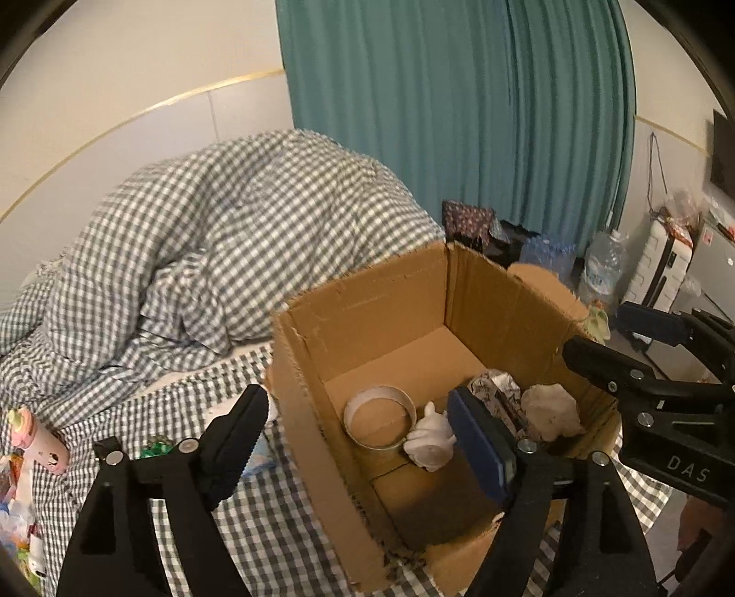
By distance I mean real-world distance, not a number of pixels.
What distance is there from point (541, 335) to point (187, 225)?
0.490 meters

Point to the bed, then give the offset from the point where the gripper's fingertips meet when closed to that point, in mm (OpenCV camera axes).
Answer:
[276, 528], offset (-90, 206, 112)

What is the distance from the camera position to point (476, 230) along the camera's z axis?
5.611ft

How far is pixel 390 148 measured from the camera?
1.354 meters

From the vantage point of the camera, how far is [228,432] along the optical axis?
0.081 metres

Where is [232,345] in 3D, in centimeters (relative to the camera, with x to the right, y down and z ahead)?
(-21.1, 5.3, 44.9)

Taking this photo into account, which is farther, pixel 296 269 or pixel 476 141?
pixel 476 141

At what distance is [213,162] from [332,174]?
206mm

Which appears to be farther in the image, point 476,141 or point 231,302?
point 476,141

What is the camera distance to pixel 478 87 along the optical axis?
49.64 inches

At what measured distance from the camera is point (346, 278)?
315 millimetres

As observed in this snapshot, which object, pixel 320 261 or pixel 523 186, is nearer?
pixel 320 261

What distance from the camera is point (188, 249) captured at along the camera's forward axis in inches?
14.71

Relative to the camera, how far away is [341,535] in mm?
167

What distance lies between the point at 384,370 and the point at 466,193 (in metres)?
1.837

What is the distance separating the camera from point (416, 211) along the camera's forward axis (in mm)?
554

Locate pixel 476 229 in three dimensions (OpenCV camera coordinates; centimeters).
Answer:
(79.3, -56.4, 171.0)

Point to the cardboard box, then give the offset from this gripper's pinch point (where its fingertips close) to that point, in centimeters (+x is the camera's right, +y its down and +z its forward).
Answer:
(322,413), offset (-2.7, 4.3, 8.0)

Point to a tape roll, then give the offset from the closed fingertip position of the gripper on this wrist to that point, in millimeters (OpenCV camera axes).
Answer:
(379, 420), offset (28, 96, 202)

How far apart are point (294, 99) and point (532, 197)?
5.783 ft

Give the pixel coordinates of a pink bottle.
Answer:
(39,441)
